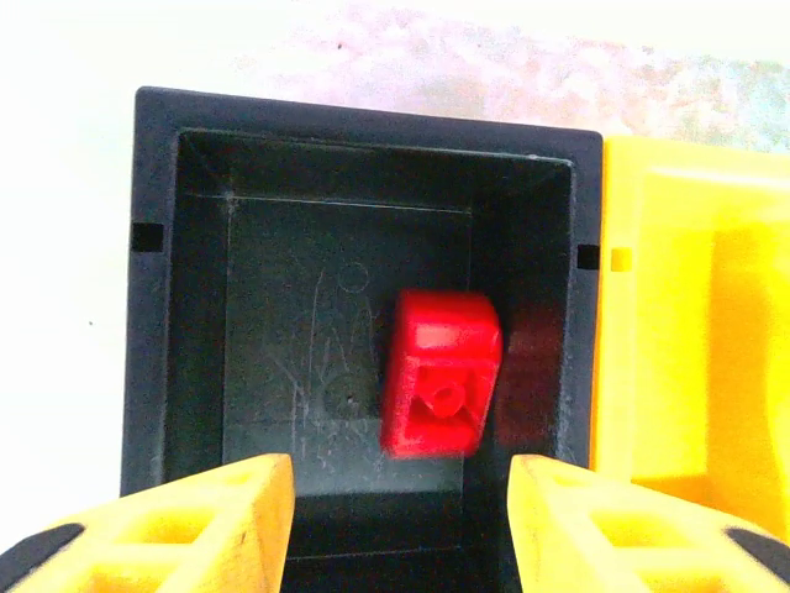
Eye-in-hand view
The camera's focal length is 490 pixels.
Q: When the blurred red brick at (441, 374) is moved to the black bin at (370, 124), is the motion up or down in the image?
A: Up
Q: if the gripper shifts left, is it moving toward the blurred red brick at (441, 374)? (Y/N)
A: N
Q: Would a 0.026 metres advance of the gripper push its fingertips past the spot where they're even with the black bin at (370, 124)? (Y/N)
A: N
